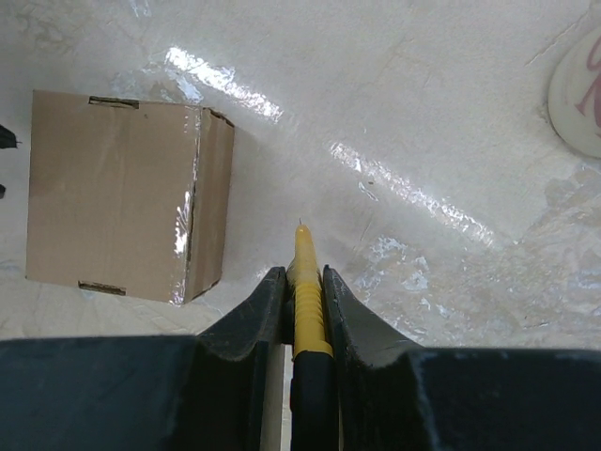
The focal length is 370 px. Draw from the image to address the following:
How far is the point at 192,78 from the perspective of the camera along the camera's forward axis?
25.6 centimetres

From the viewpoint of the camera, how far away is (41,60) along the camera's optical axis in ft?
0.879

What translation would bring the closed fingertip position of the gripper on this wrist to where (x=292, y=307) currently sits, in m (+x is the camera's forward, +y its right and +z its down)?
(-0.033, -0.003, 0.006)

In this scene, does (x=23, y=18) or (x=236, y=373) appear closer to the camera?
(x=236, y=373)

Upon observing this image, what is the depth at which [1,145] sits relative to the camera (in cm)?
20.0

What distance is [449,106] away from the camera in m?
0.238

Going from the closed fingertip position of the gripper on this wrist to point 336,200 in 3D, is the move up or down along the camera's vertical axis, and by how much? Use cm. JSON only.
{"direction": "up", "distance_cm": 3.9}

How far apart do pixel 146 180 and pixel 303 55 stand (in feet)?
0.431

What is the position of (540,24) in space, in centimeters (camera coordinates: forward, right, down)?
(22.6, 14.4, -12.8)

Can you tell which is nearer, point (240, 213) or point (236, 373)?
point (236, 373)

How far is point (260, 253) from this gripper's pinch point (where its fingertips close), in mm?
118

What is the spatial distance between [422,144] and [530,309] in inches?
5.20

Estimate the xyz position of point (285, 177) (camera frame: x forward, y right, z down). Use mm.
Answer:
(255, -16, -37)

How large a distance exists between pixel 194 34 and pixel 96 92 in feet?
0.277

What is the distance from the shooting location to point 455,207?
24.4 centimetres

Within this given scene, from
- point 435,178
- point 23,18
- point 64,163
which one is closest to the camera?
point 64,163

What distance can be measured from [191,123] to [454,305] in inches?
7.96

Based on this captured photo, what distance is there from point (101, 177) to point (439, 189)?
0.206m

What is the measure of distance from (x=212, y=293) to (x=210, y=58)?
6.52 inches

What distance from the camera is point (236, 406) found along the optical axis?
5.5 centimetres

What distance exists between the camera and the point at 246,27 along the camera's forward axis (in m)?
0.248

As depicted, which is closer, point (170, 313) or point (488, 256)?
point (488, 256)

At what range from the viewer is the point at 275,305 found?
0.102m

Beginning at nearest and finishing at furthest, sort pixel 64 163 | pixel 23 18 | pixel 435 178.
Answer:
pixel 64 163, pixel 435 178, pixel 23 18

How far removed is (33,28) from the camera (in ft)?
0.873

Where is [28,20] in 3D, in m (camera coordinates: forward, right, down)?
(0.266, -0.203, -0.153)

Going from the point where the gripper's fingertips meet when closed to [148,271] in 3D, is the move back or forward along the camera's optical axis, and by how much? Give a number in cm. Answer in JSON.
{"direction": "forward", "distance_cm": 5.9}
